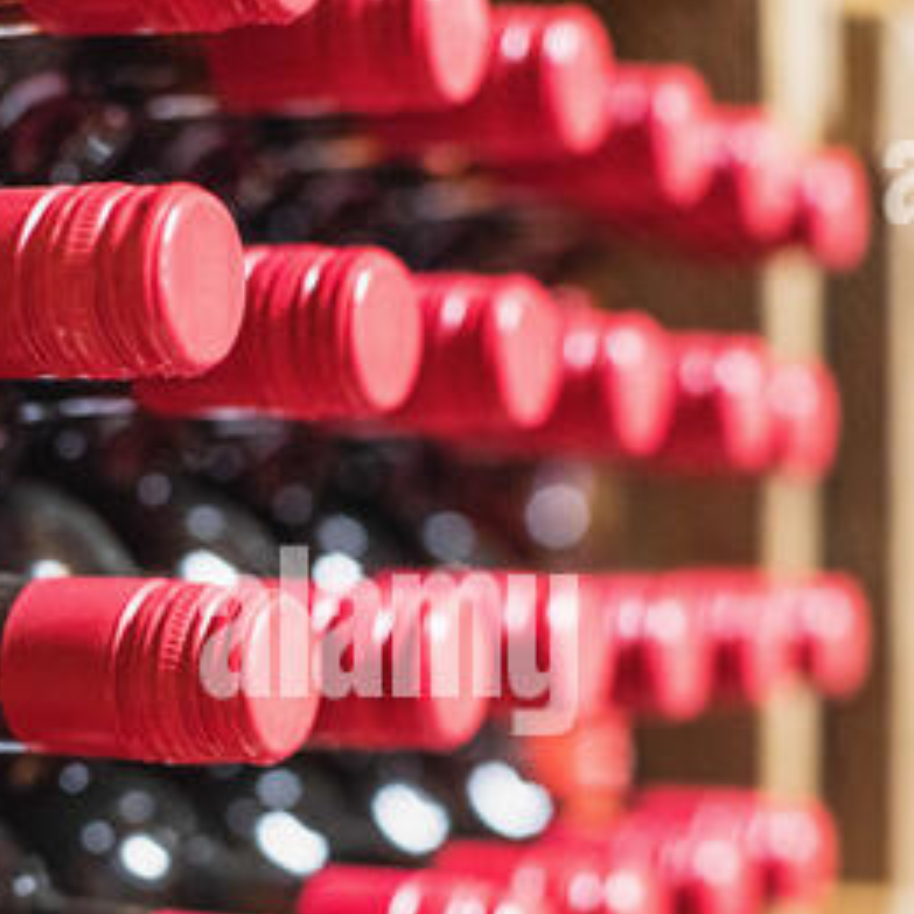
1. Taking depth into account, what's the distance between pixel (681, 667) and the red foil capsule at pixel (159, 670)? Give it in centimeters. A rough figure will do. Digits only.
22
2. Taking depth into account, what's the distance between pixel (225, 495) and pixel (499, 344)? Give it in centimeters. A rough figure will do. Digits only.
7
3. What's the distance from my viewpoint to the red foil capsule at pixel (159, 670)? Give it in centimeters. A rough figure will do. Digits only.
52
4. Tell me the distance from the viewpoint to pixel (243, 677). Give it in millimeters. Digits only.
516
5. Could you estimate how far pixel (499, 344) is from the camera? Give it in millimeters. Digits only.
617
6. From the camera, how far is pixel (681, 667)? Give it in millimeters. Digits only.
714
